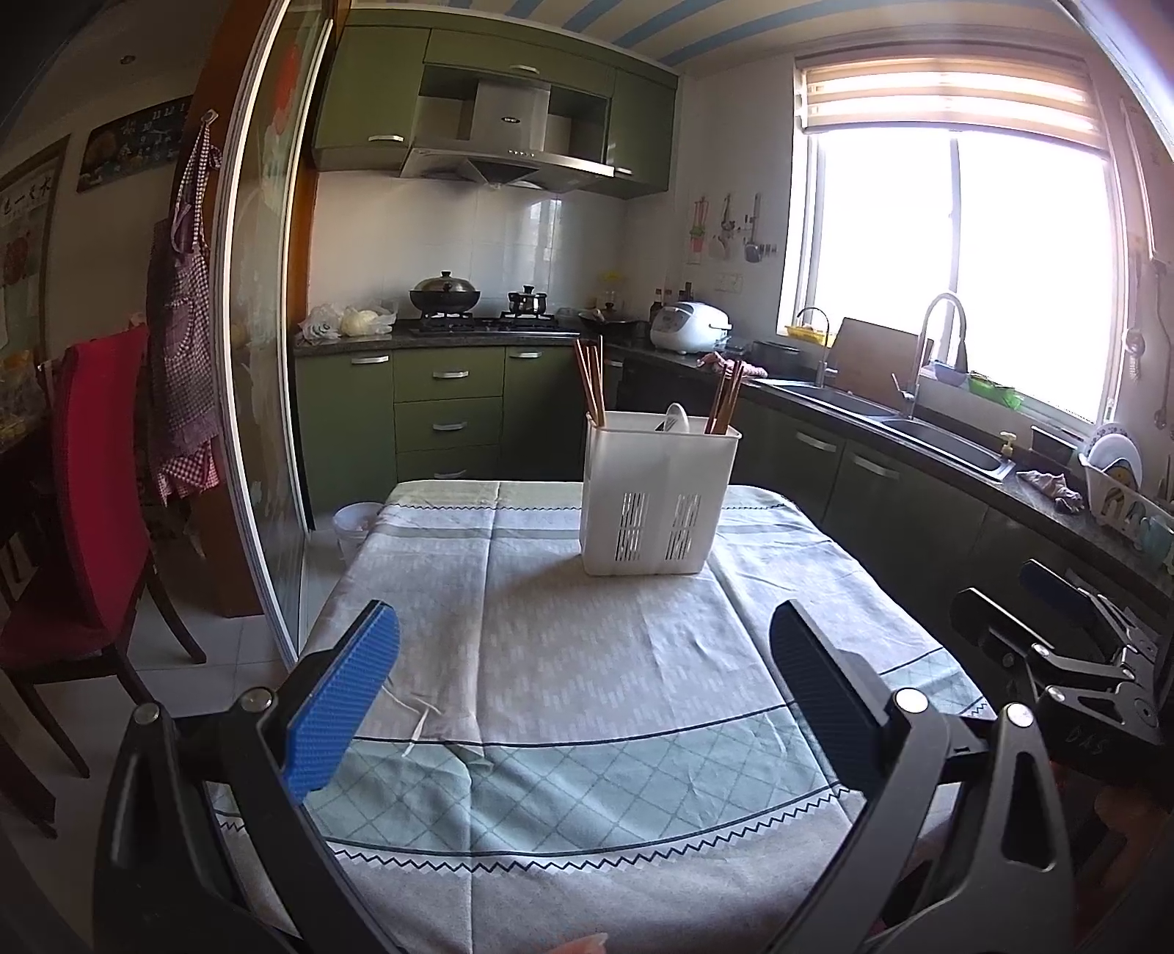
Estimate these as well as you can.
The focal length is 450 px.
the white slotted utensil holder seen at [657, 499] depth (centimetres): 42.6
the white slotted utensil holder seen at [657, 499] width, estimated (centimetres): 13.9
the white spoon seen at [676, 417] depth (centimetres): 45.7
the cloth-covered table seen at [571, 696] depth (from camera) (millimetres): 310
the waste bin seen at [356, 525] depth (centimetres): 155.8
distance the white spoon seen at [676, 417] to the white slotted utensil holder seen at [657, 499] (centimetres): 9.1
